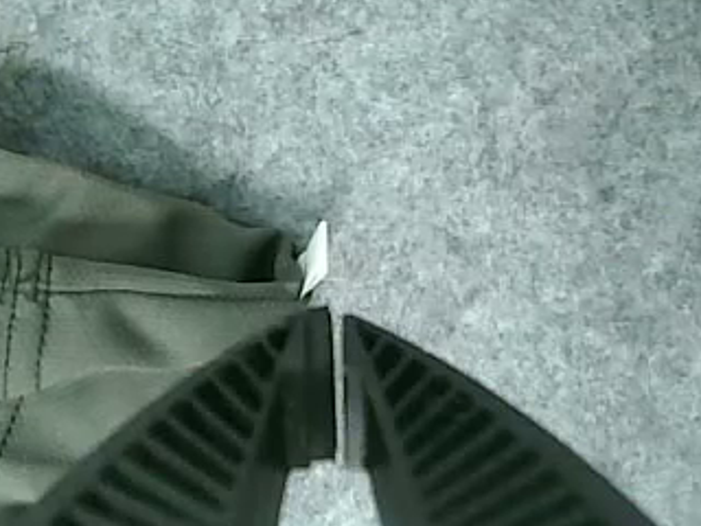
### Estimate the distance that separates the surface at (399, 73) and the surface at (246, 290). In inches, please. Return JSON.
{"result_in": 2.3}

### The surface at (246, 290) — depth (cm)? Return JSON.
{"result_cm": 21.0}

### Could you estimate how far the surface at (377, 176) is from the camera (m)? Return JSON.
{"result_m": 0.227}

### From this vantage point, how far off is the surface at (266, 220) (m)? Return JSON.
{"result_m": 0.233}

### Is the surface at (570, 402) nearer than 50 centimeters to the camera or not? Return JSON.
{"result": true}

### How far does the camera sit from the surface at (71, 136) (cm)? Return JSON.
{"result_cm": 23.1}

